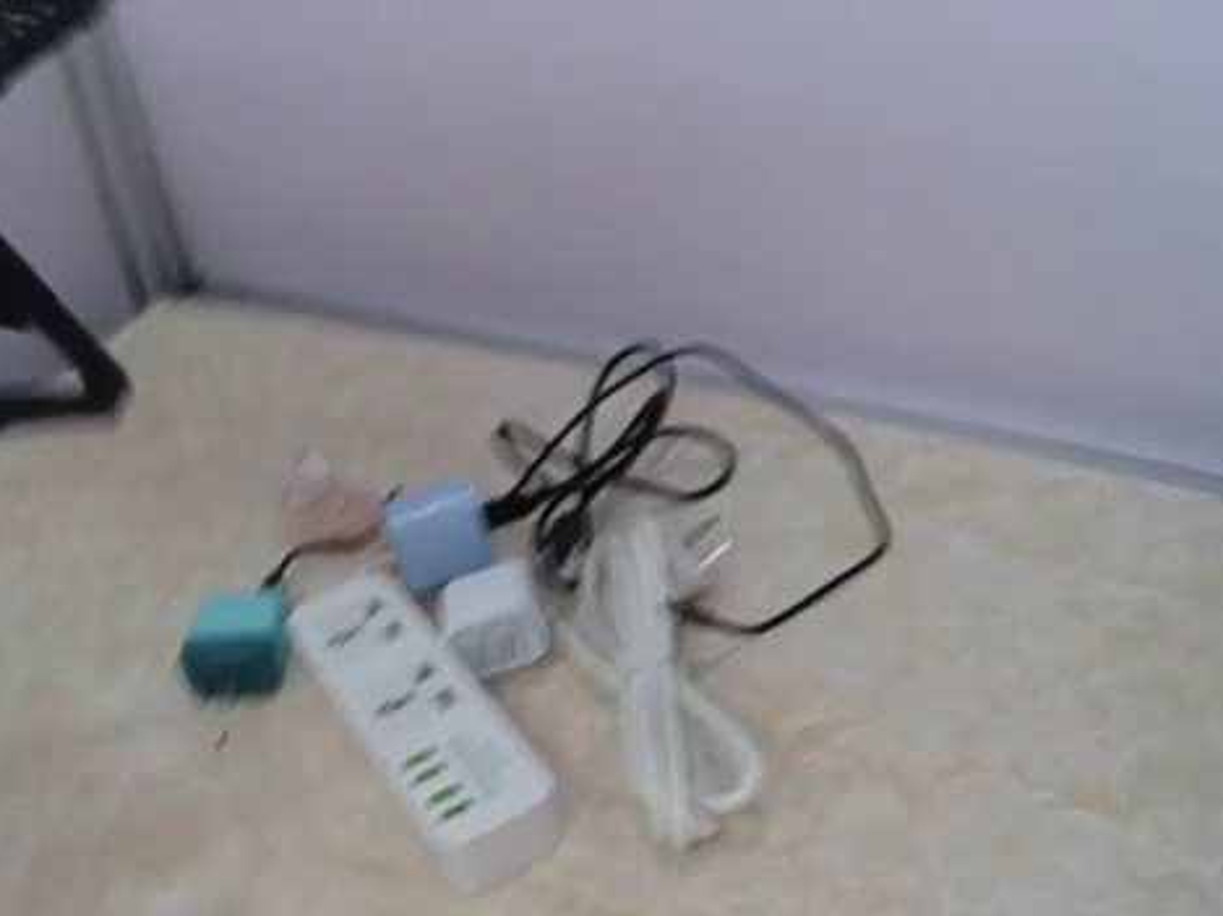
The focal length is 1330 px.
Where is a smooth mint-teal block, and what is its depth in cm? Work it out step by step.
Pixel: (235, 653)
Edge pixels: (232, 592), (238, 696)
Apparent size = √((238 - 232)² + (696 - 592)²) = 104 px
Physical size ≈ 4.8 cm
Distance from the camera = focal length · physical size / apparent size = 1330 · 4.8 / 104 = 61.4 cm
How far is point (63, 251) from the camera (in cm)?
85.1
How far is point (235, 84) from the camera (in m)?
0.781
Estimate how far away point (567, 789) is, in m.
0.522
